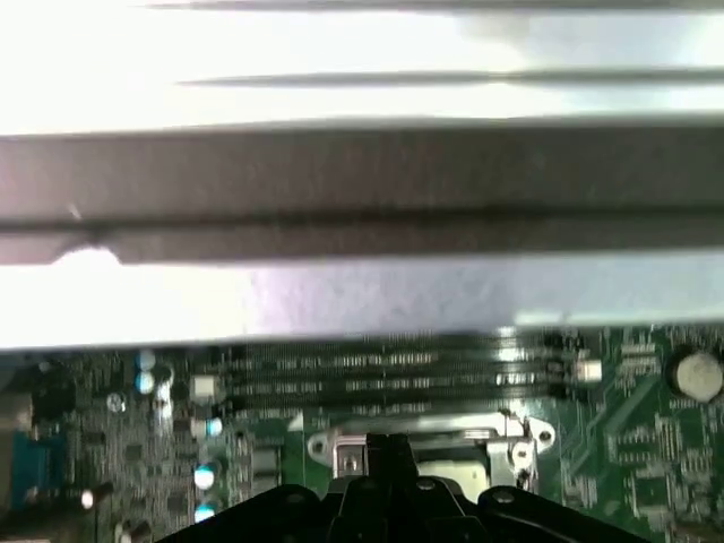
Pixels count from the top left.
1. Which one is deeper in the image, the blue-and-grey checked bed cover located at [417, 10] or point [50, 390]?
Not in view
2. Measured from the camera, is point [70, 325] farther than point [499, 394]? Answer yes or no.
No
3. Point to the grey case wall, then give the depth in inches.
[363, 294], 1.5 inches
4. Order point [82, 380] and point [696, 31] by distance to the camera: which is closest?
point [82, 380]
